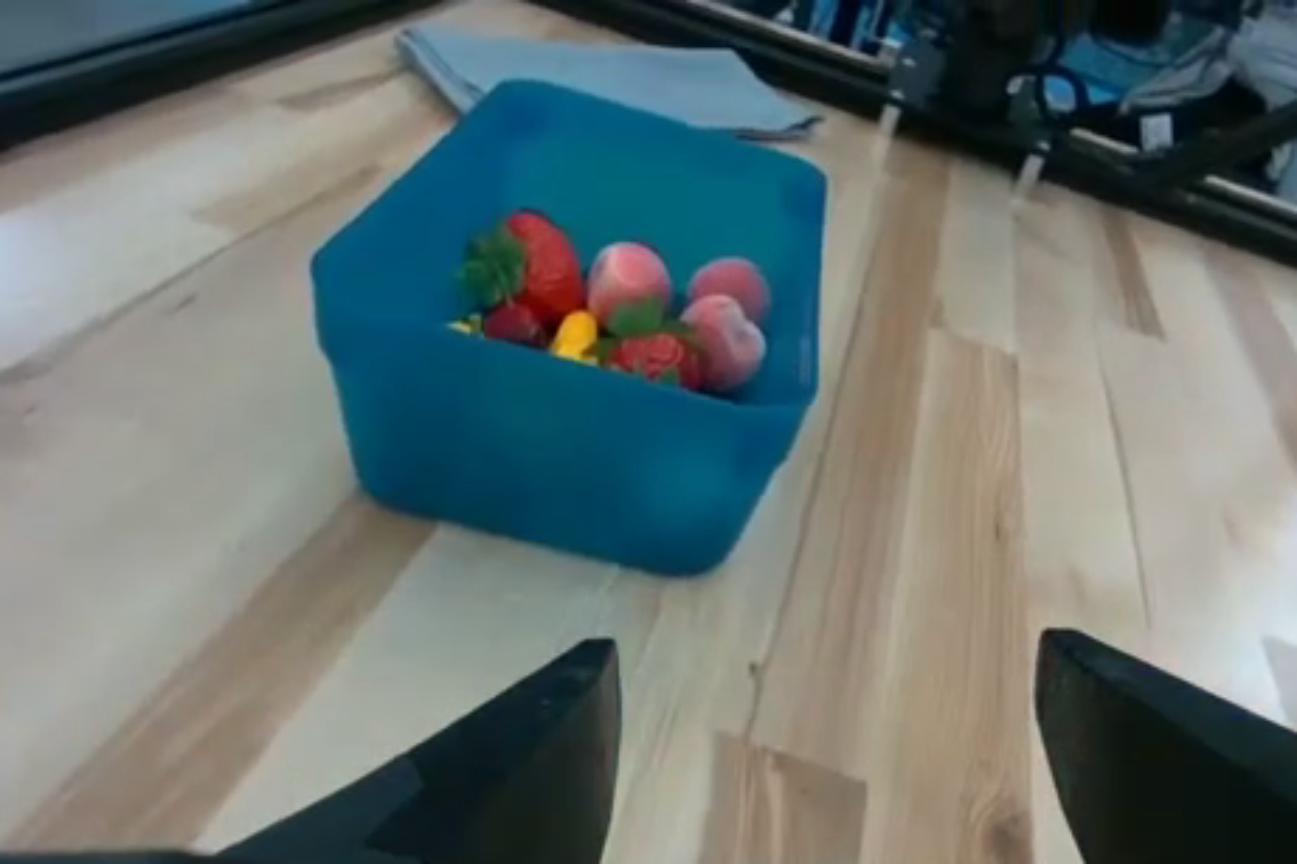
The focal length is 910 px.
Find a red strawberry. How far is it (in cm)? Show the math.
Location: (659, 356)
Endpoints: (611, 341), (701, 366)
Size in pixels = sqrt((701 - 611)^2 + (366 - 341)^2) = 93 px
Physical size ≈ 3.0 cm
Depth = focal length * physical size / size in pixels = 910 * 3.0 / 93 = 29.4 cm
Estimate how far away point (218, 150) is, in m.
0.380
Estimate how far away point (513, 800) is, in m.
0.071
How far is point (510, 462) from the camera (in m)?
0.235
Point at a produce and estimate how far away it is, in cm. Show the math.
Location: (727, 339)
Endpoints: (712, 297), (742, 385)
Size in pixels = sqrt((742 - 712)^2 + (385 - 297)^2) = 93 px
Physical size ≈ 3.3 cm
Depth = focal length * physical size / size in pixels = 910 * 3.3 / 93 = 32.3 cm
